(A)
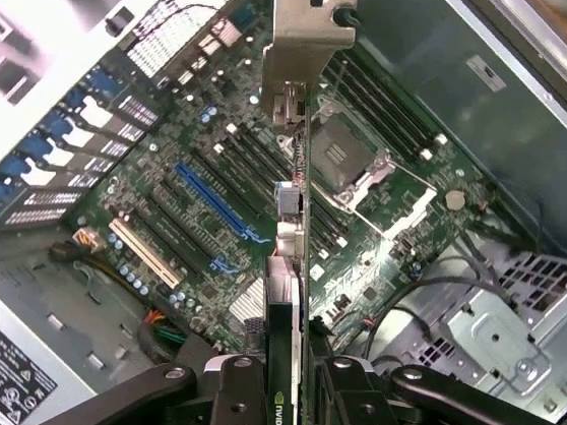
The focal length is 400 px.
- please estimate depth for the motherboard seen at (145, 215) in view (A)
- 0.383 m.
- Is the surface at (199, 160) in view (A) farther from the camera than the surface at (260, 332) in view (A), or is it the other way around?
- The surface at (199, 160) in view (A).
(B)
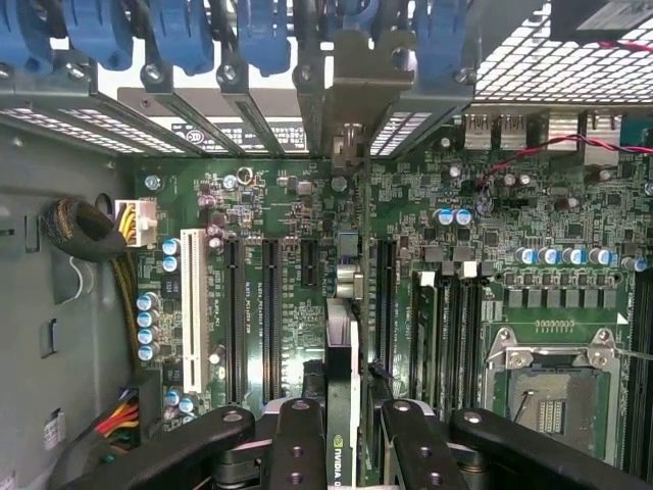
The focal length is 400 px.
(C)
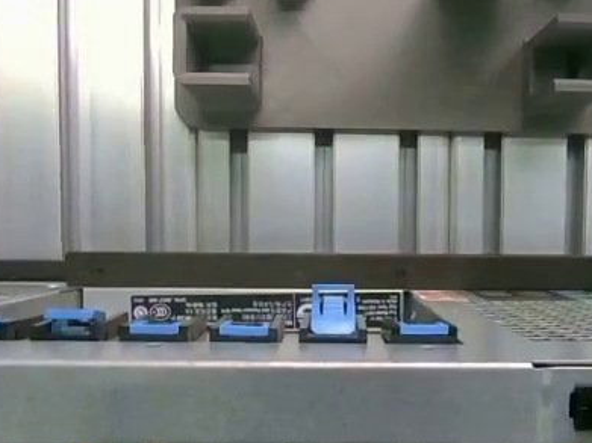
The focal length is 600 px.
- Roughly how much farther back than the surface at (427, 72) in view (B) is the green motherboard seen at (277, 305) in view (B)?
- 0.117 m.
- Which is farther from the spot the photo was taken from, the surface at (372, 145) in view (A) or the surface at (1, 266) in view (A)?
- The surface at (372, 145) in view (A).
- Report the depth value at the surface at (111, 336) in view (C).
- 0.143 m.
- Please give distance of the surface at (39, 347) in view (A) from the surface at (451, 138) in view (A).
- 0.386 m.
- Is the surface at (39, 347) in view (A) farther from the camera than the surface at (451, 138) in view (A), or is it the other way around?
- The surface at (451, 138) in view (A).
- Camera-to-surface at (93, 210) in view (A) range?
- 0.381 m.
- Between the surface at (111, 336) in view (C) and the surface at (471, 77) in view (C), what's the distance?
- 0.205 m.
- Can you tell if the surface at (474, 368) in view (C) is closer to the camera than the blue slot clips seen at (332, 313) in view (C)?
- Yes.
